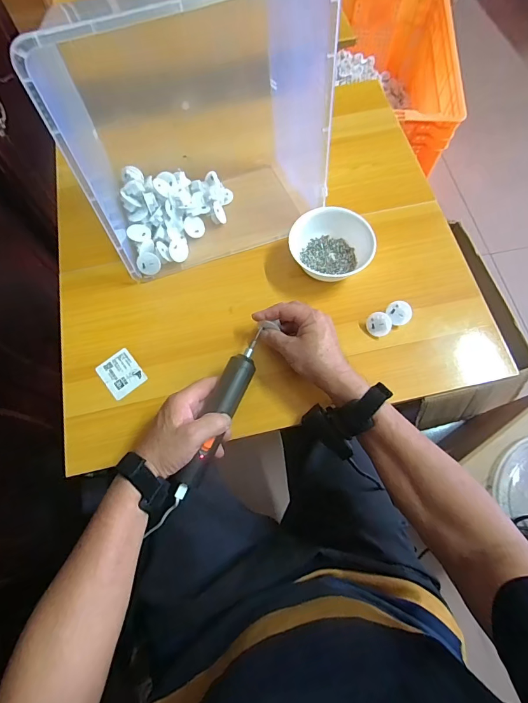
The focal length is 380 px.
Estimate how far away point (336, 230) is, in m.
0.534
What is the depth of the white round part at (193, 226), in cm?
58.7
